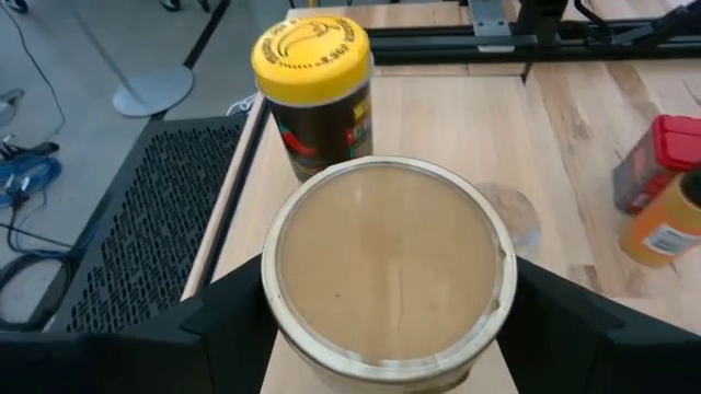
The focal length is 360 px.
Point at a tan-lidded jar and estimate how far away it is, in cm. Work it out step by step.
Location: (389, 263)
Opposite edges: (262, 274), (517, 274)
Size in the image = 517 − 262 = 255 px
Physical size ≈ 5.6 cm
Depth = focal length × physical size / size in the image = 360 × 5.6 / 255 = 7.9 cm
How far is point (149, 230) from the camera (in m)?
0.584
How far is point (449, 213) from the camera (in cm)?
8.8
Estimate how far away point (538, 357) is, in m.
0.075
